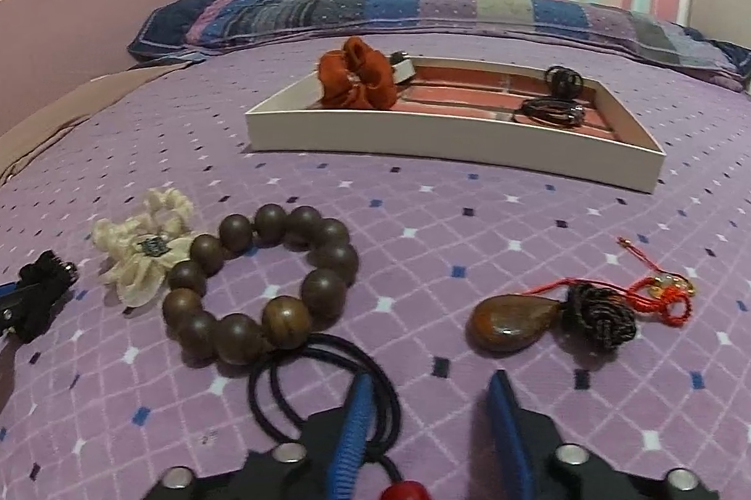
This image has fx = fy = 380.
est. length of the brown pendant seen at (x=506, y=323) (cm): 3
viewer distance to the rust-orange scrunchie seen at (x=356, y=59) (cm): 32
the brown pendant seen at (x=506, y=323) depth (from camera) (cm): 14
